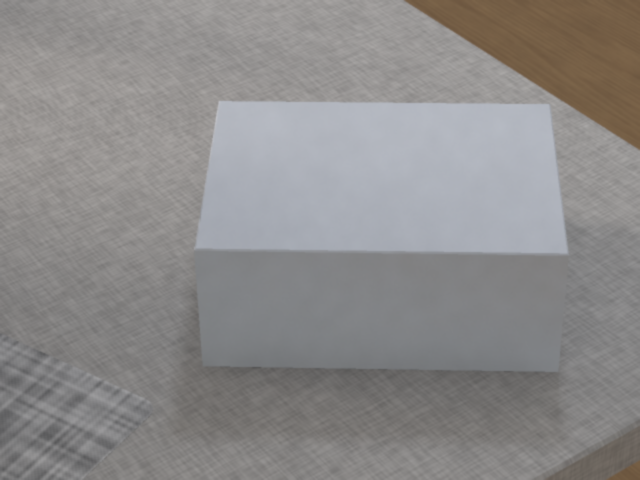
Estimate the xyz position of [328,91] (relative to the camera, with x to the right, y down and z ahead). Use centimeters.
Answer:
(0.5, -9.5, 109.2)

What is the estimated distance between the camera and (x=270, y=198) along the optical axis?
2.848 ft

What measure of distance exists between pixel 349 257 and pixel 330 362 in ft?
0.224

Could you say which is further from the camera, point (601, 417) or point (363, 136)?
point (363, 136)

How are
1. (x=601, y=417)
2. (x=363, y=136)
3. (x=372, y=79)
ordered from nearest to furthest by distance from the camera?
1. (x=601, y=417)
2. (x=363, y=136)
3. (x=372, y=79)

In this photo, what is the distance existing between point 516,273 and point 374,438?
10.6 centimetres

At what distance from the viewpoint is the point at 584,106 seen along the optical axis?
2.661 meters

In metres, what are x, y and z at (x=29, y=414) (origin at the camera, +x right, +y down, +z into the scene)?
(-0.145, 0.087, 0.853)

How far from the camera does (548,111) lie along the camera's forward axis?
929mm

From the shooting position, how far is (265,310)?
85.6 cm

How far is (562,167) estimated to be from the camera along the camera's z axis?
1020 mm

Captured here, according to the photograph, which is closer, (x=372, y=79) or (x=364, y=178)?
(x=364, y=178)

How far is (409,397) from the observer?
2.821ft

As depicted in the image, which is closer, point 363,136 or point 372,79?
point 363,136

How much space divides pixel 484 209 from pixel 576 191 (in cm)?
15.8

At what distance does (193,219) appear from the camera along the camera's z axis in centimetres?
98.4

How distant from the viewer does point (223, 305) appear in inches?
33.67

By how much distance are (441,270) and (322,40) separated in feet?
1.134

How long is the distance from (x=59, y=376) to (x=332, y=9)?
403mm

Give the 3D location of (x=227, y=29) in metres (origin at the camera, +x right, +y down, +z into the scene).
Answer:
(-0.062, -0.142, 1.157)

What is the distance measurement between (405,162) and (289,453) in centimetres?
16.7

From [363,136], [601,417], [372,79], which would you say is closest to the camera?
[601,417]

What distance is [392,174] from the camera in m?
0.883
